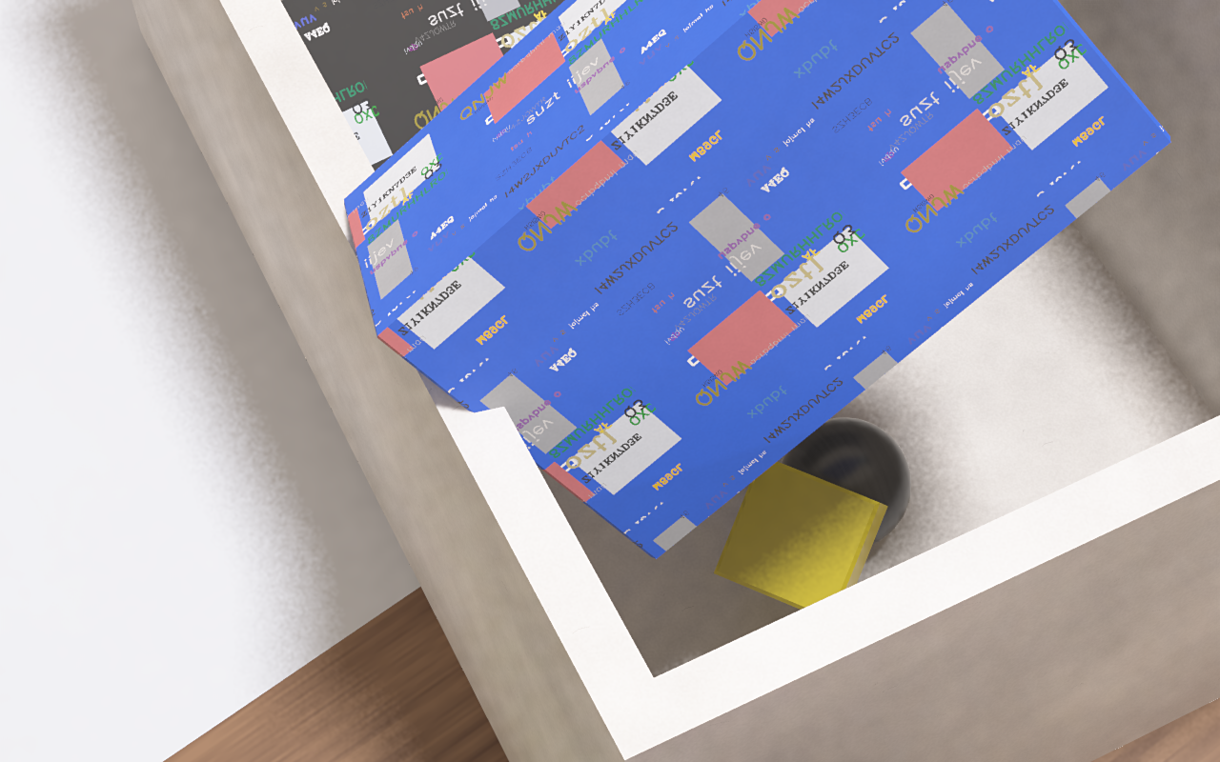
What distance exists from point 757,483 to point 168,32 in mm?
247

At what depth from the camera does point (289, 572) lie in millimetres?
697

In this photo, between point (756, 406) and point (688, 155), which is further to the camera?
point (756, 406)

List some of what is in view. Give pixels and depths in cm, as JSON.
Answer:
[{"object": "cube", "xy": [799, 537], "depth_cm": 63.1}]

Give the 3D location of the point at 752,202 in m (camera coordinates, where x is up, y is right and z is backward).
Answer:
(0.040, 0.032, -0.512)

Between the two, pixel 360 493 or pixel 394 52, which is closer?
pixel 394 52

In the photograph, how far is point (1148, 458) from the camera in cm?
52.0

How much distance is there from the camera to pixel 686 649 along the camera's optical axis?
679mm

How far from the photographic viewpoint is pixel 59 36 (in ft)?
2.643

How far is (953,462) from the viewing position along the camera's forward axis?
71.1cm

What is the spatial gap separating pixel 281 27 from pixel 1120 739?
30.9 cm

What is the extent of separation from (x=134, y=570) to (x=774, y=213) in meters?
0.274

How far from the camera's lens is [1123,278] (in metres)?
0.739

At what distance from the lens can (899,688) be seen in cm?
53.0

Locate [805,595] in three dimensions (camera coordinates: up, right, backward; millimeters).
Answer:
(-59, 54, -629)

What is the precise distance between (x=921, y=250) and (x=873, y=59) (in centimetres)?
5.3

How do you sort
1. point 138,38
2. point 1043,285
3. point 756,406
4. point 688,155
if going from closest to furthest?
point 688,155, point 756,406, point 1043,285, point 138,38

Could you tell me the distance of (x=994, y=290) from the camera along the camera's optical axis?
743 mm
